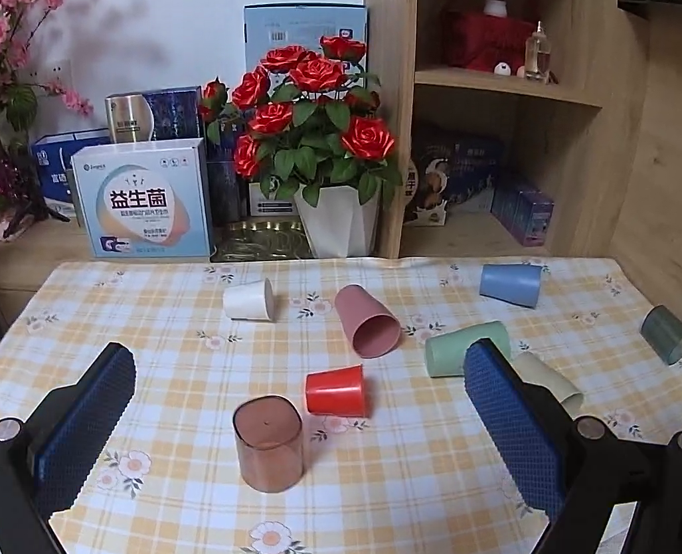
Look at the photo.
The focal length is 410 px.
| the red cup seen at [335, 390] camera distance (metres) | 0.447 |
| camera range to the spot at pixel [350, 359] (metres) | 0.561 |
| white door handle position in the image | no white door handle in this image |
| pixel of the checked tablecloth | [180, 503] |
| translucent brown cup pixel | [269, 444] |
